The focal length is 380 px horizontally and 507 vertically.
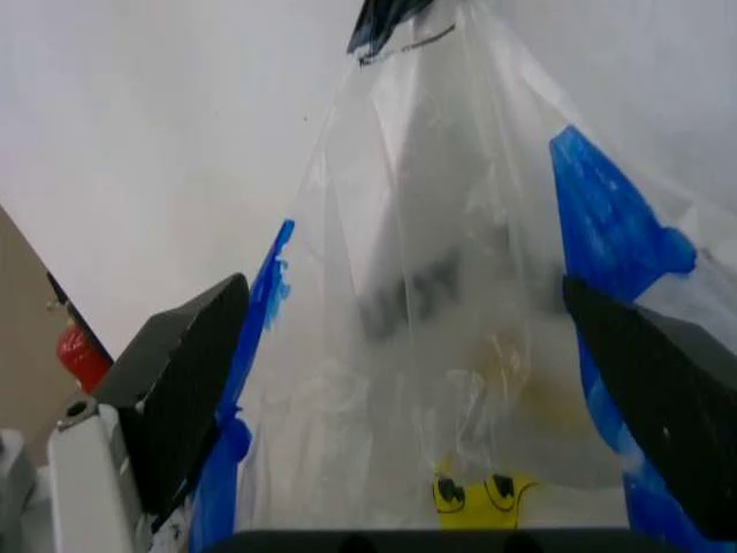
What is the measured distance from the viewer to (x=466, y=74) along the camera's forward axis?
0.212 meters

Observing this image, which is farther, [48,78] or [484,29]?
[48,78]

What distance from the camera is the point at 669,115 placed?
19.1 cm

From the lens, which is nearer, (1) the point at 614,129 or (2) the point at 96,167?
(1) the point at 614,129

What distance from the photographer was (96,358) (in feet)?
2.493

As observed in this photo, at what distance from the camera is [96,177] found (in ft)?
1.490

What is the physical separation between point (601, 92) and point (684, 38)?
36 millimetres

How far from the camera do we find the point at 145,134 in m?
0.376

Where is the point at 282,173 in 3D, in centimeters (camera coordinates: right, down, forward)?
(-7.2, -7.1, 32.3)

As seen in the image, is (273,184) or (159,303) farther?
(159,303)

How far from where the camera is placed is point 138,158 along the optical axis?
40.0 centimetres

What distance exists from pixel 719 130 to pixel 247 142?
315mm

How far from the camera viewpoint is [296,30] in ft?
0.847

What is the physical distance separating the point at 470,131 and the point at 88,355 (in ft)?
2.767

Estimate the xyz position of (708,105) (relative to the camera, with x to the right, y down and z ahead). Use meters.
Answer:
(0.170, -0.066, 0.183)

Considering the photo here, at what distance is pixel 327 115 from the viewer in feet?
0.912

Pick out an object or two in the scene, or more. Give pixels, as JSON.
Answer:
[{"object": "yellow smiley", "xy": [484, 495]}]

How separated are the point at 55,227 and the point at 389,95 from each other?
0.594 meters
